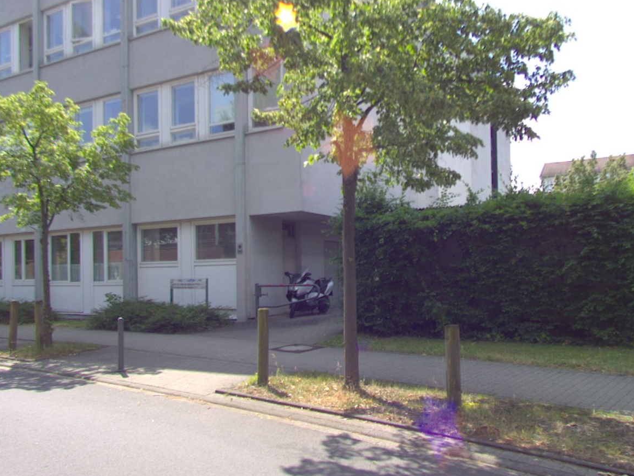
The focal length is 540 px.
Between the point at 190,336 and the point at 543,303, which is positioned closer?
the point at 543,303

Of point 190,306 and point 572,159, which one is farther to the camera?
point 572,159

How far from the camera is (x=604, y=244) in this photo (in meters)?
9.20

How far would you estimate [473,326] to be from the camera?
35.8ft

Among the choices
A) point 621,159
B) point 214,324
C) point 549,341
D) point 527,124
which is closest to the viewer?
point 527,124

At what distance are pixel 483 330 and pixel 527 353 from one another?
221 centimetres

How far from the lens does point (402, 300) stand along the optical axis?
10941 millimetres

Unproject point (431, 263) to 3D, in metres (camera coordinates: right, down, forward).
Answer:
(2.49, 0.55, 11.78)

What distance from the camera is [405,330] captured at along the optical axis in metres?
11.2

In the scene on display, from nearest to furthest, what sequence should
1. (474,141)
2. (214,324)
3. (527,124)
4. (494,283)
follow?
(527,124), (474,141), (494,283), (214,324)

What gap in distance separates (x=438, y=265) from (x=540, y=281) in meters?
1.92

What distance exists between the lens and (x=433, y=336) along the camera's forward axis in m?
10.8

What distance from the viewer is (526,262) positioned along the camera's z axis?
9.96 m

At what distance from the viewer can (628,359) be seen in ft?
24.7

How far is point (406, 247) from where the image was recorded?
10965 mm

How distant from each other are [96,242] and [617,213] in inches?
637

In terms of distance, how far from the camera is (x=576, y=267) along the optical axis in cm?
947

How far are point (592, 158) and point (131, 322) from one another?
177 ft

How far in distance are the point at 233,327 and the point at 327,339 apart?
3.75 m

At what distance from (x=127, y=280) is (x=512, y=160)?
1250 cm

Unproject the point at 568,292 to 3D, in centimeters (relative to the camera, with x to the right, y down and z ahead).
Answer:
(470, 99, 1003)

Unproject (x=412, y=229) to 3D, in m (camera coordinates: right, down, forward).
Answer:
(1.93, -0.17, 10.94)

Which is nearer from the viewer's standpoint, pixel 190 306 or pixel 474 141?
pixel 474 141
